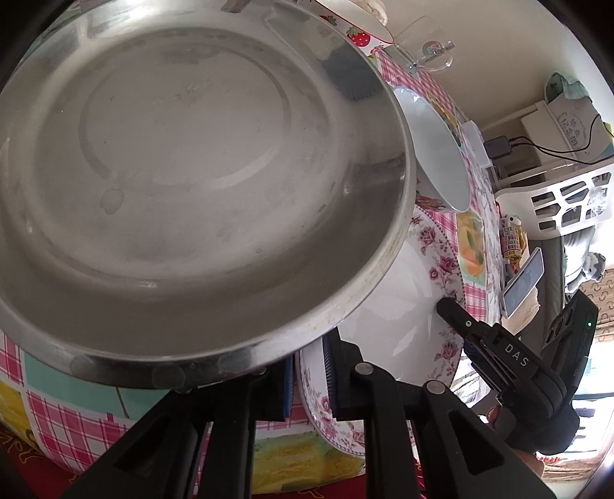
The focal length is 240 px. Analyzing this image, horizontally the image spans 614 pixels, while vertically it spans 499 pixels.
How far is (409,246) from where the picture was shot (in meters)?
0.176

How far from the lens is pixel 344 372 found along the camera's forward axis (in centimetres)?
8.2

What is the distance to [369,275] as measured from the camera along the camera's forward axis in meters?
0.078

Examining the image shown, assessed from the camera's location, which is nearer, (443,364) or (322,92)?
(322,92)

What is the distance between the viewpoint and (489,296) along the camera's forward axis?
0.307m

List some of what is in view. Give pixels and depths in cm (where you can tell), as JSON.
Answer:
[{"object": "round stainless steel plate", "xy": [200, 184], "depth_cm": 8.6}, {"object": "white ceramic bowl", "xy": [433, 153], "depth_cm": 18.7}, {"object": "strawberry-patterned bowl", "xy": [356, 27]}, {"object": "white plastic basket", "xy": [567, 200]}, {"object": "clear glass mug", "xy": [426, 46]}]

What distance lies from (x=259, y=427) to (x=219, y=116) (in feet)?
0.544

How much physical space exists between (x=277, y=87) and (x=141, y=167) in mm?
92

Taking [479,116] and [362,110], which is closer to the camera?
[362,110]

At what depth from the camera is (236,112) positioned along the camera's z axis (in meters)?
0.097

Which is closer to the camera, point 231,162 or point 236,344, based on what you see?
point 236,344

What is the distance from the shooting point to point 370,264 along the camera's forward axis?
0.080 metres

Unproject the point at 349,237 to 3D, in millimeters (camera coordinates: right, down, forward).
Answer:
(18, -11, 96)

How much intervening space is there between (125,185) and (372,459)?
0.124m

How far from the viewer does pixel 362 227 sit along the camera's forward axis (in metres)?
0.098

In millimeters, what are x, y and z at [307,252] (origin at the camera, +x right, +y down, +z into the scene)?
(0, -5, 97)

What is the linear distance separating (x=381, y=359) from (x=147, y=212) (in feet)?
0.542

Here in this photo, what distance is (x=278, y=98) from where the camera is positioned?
11.1 centimetres
